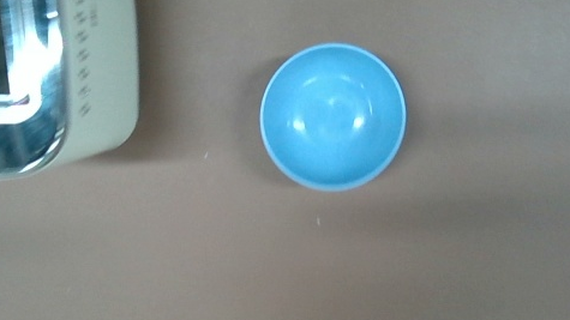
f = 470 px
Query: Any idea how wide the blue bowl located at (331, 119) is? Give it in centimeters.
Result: Around 13.9 cm, I'd say.
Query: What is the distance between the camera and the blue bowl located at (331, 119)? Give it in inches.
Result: I'd estimate 18.5 in.
